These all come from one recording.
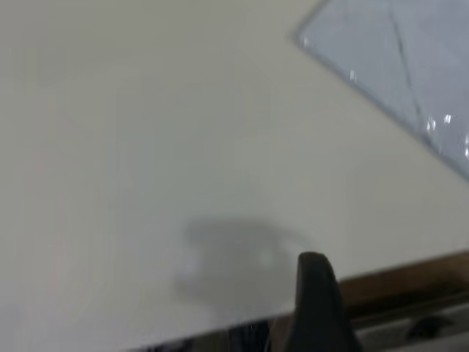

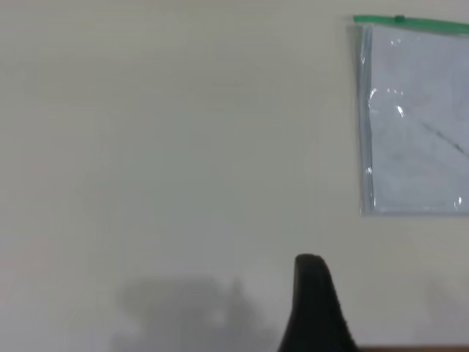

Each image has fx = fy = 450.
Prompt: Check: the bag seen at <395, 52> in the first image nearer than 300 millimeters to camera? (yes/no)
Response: no

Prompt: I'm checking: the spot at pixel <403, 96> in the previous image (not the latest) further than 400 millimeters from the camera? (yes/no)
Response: yes

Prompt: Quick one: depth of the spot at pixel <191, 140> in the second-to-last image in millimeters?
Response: about 570 millimeters

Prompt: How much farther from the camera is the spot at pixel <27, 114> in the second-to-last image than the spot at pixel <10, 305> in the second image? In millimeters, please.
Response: 122 millimeters

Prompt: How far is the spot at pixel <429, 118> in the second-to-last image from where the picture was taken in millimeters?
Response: about 562 millimeters

